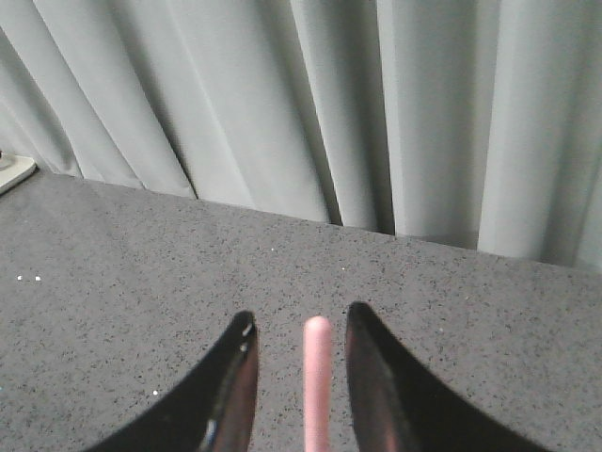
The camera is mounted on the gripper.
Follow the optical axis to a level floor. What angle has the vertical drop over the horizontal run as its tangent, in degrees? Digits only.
38
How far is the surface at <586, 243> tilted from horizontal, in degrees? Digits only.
80
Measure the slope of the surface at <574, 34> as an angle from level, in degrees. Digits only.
87
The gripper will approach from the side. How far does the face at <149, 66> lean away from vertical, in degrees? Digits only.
3
